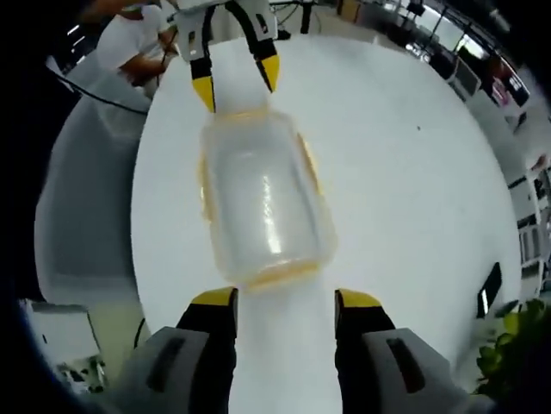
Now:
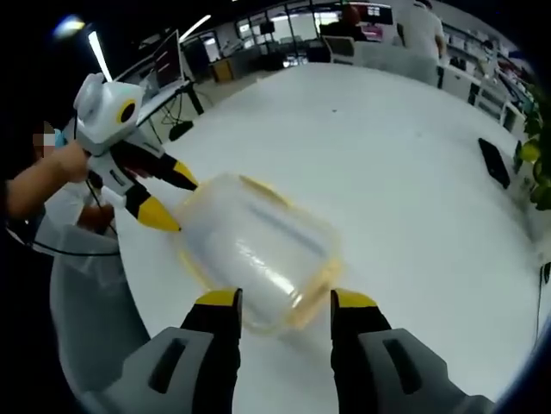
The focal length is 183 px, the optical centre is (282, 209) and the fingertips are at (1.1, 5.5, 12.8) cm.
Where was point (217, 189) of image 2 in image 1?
[275, 123]
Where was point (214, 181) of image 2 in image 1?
[277, 116]
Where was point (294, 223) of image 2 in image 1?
[314, 209]
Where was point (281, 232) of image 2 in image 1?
[303, 208]
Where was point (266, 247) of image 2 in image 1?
[283, 210]
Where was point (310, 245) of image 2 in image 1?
[315, 236]
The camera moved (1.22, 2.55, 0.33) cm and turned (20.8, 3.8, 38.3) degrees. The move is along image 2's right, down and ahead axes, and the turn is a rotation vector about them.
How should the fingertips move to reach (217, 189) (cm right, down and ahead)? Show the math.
In image 1: (275, 123)
Lens distortion: too large to triangulate
Depth by eye ≈ 29.4 cm
Right of the camera ≈ -11.1 cm
Down from the camera ≈ -3.5 cm
From the fingertips = (right, down, depth) - fingertips = (-11.1, -3.5, 29.4) - (1.1, 5.5, 12.8) = (-12.2, -9.0, 16.6) cm
Between the fingers? no
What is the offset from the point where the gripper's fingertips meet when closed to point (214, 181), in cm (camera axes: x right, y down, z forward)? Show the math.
In image 1: (277, 116)
Lens distortion: too large to triangulate
Depth by eye ≈ 31.2 cm
Right of the camera ≈ -12.3 cm
Down from the camera ≈ -5.1 cm
From the fingertips = (right, down, depth) - fingertips = (-12.3, -5.1, 31.2) - (1.1, 5.5, 12.8) = (-13.4, -10.6, 18.4) cm
Between the fingers? no
